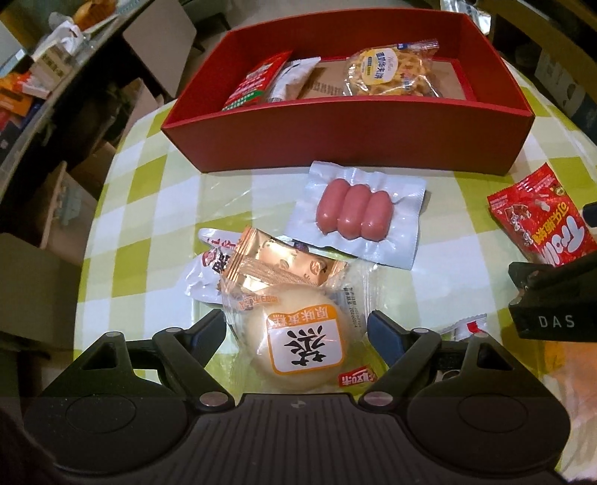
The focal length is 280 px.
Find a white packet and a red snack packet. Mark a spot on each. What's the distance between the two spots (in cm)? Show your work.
White packet: at (396, 250), depth ≈ 17.4 cm
Red snack packet: at (249, 91), depth ≈ 23.3 cm
Gap in the image plane ≈ 18.8 cm
Depth gap = 23.3 - 17.4 = 5.9 cm
Distance = √(gap in the image plane² + depth gap²) = √(18.8² + 5.9²) = 19.7 cm
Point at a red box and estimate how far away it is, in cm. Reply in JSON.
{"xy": [475, 133], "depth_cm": 14.4}
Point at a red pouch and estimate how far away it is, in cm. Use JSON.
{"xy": [535, 211], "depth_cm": 13.5}
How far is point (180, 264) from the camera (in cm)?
22.2
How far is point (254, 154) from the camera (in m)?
0.216
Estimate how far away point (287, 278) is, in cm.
16.7
